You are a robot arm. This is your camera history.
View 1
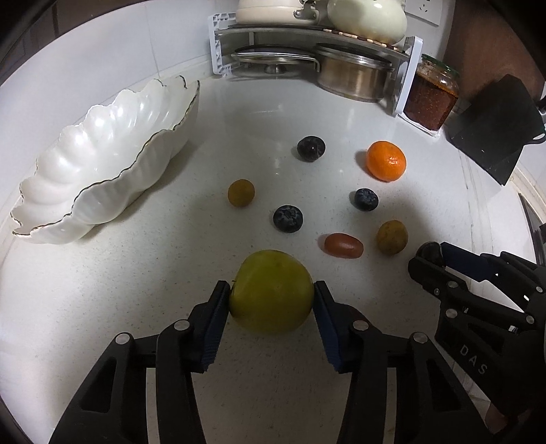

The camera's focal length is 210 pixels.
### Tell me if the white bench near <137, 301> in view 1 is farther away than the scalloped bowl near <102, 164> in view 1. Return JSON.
{"estimate": false}

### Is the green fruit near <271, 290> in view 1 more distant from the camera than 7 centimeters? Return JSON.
{"estimate": true}

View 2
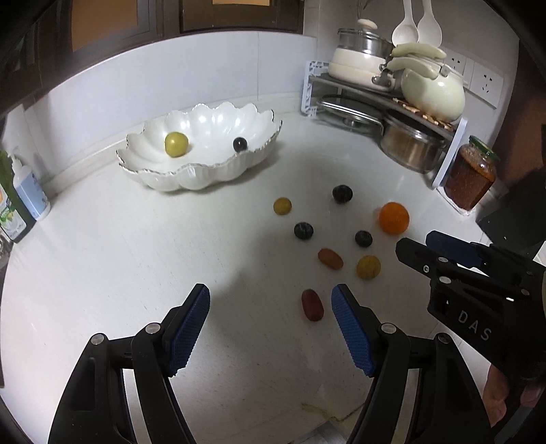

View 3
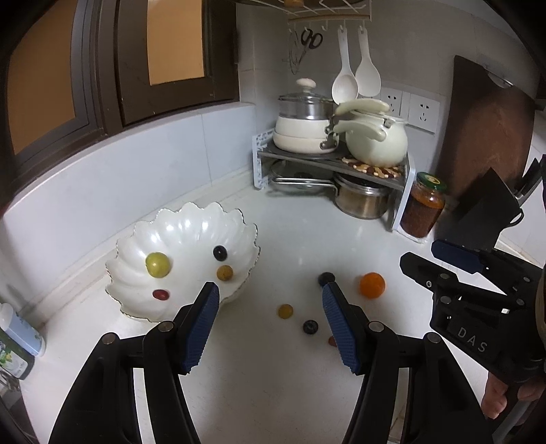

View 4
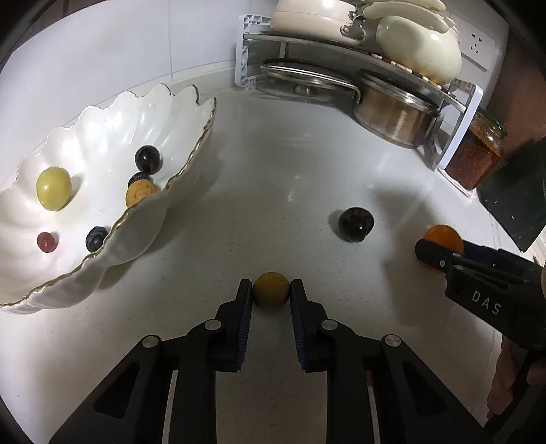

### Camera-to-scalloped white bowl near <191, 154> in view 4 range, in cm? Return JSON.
{"estimate_cm": 10.4}

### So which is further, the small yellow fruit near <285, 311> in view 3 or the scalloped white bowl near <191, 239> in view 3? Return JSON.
{"estimate": "scalloped white bowl"}

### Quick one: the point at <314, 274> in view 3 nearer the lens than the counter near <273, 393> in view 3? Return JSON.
{"estimate": false}

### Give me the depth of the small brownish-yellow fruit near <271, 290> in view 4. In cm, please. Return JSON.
{"estimate_cm": 11.2}

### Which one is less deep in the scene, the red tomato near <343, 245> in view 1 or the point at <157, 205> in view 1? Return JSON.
{"estimate": "red tomato near <343, 245> in view 1"}

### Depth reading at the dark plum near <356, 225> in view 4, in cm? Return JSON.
{"estimate_cm": 14.6}

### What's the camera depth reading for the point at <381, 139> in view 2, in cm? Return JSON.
{"estimate_cm": 41.1}

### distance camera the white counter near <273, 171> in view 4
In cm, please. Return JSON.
{"estimate_cm": 20.2}

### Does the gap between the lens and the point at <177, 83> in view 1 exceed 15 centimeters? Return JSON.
{"estimate": true}

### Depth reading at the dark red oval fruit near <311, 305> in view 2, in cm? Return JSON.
{"estimate_cm": 18.1}

